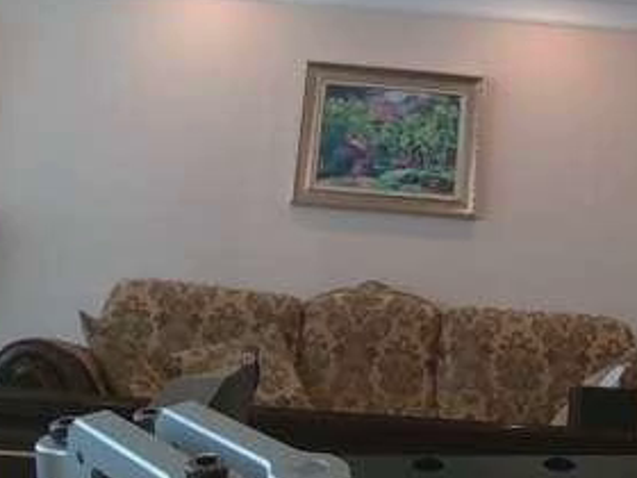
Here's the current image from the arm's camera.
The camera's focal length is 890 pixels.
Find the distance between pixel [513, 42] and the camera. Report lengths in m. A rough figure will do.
It's about 3.8 metres away.

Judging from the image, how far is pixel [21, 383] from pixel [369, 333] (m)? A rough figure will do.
The distance is about 1.2 metres.

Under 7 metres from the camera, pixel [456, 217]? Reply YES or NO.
YES

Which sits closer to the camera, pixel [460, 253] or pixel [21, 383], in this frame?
Pixel [21, 383] is closer to the camera.

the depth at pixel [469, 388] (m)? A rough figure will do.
Around 3.2 metres.

